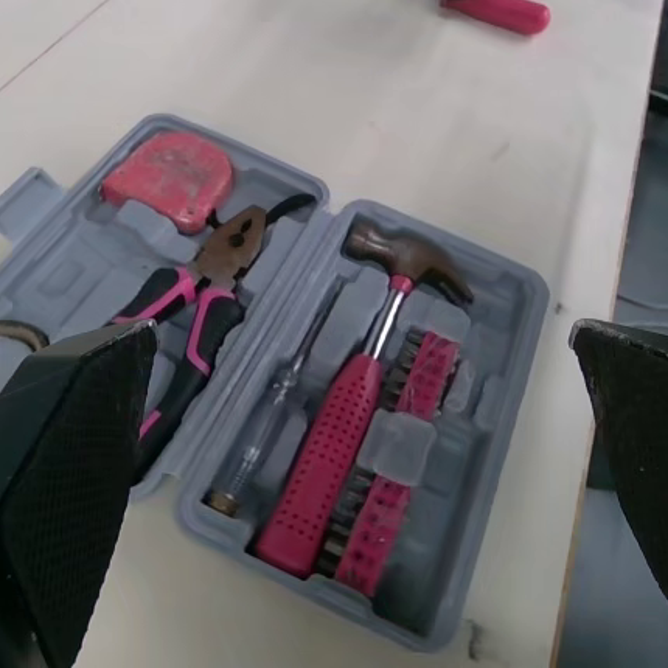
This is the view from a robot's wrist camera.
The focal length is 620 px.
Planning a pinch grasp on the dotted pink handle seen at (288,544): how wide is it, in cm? 2.2 cm
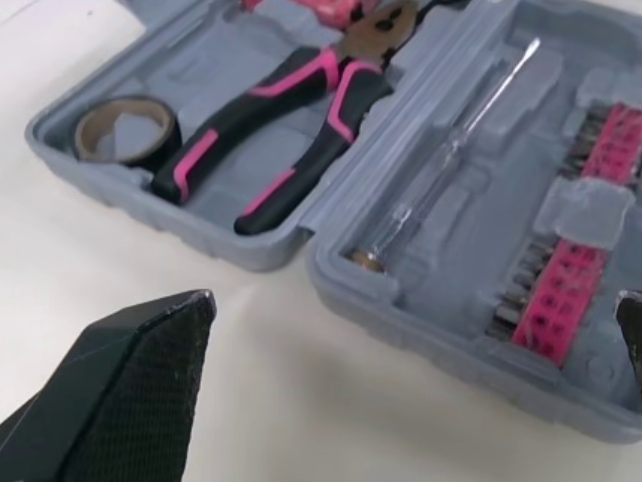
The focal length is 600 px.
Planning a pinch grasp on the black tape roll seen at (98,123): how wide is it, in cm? 4.4 cm
